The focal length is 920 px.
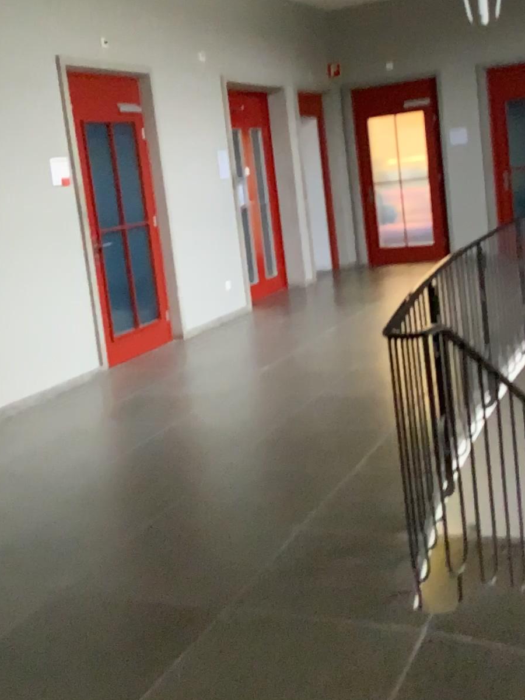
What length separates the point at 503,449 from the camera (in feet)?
11.8

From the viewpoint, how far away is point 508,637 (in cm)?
279

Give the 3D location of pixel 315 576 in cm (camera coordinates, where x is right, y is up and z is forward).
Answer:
(19, -80, 336)

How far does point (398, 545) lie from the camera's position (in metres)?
3.56

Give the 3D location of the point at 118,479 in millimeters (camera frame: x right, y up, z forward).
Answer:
(-712, -639, 4639)

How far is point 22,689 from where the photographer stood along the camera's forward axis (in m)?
2.79

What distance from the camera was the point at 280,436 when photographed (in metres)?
5.05

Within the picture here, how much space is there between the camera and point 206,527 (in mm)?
3913

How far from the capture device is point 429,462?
364 cm

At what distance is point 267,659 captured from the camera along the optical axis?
2.82m

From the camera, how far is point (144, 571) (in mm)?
3546
